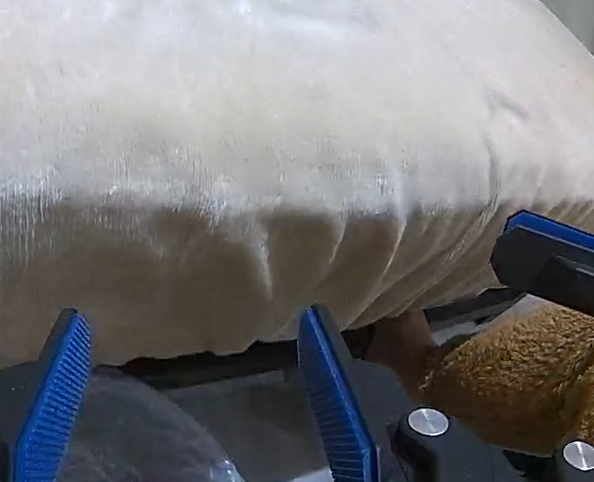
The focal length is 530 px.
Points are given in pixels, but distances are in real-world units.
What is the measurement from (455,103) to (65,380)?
0.972 feet

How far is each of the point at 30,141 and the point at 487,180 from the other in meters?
0.266

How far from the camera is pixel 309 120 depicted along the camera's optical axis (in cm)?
23.9

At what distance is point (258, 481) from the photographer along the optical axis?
611 mm

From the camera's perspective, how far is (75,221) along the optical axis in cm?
17.3

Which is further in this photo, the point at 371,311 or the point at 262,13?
the point at 371,311

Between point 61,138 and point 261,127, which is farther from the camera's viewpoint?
point 261,127

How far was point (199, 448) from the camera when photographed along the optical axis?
17.75 inches

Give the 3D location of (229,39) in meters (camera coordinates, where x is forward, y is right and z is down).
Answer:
(0.237, -0.030, -0.094)

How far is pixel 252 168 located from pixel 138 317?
89mm

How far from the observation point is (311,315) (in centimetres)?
11.9

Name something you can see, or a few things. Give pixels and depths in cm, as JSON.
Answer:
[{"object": "cream blanket", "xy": [109, 99], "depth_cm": 17.9}]

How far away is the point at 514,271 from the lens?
6.26 inches

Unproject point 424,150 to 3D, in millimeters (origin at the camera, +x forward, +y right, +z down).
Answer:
(285, 71, -48)

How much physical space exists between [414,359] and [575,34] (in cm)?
120.0

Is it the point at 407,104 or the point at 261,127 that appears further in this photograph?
the point at 407,104

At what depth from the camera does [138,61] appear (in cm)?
19.6

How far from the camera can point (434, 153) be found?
28.9cm
